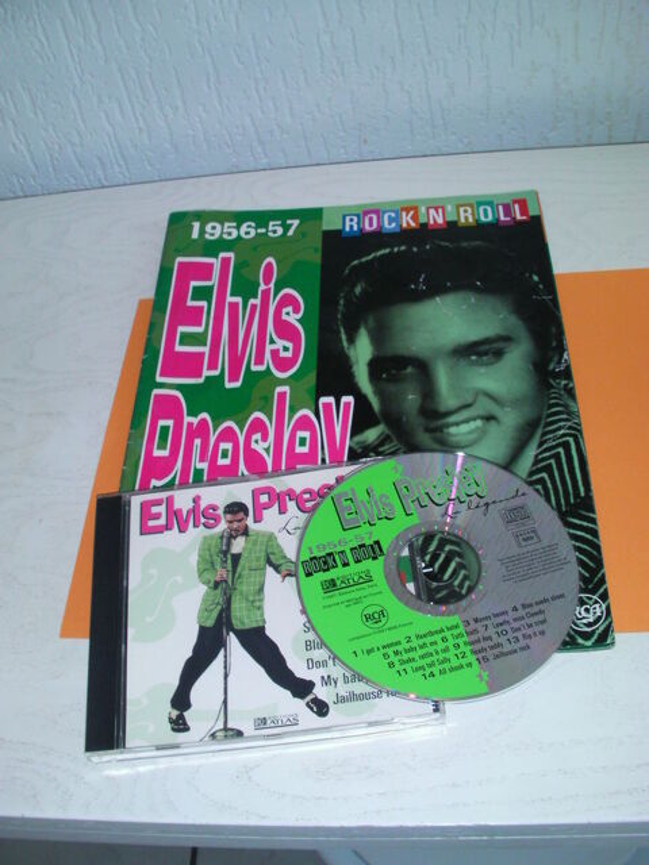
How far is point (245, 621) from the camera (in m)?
0.408
